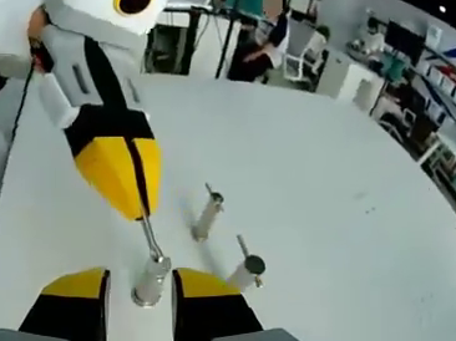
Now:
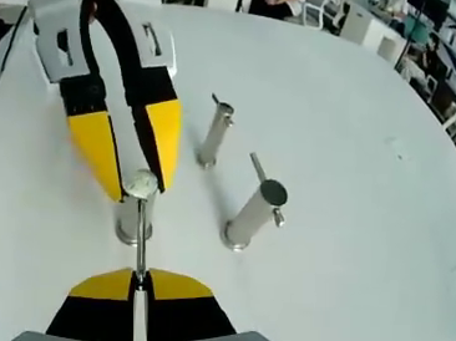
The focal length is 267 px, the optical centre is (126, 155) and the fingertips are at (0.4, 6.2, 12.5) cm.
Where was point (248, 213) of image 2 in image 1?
[235, 282]
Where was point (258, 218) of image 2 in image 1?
[243, 286]
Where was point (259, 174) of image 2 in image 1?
[244, 250]
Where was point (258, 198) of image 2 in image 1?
[242, 269]
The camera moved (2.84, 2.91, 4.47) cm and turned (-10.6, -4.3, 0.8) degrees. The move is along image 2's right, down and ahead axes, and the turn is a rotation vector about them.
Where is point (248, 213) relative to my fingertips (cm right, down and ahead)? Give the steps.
In image 1: (235, 282)
Lens distortion: too large to triangulate
Estimated depth ≈ 15.2 cm
Right of the camera ≈ 7.7 cm
Down from the camera ≈ 3.6 cm
From the fingertips = (right, down, depth) - fingertips = (7.7, 3.6, 15.2) - (0.4, 6.2, 12.5) = (7.3, -2.6, 2.7) cm
Between the fingers? no
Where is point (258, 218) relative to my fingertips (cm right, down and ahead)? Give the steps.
In image 1: (243, 286)
Lens distortion: too large to triangulate
Estimated depth ≈ 14.5 cm
Right of the camera ≈ 8.0 cm
Down from the camera ≈ 3.8 cm
From the fingertips = (right, down, depth) - fingertips = (8.0, 3.8, 14.5) - (0.4, 6.2, 12.5) = (7.6, -2.4, 2.0) cm
Between the fingers? no
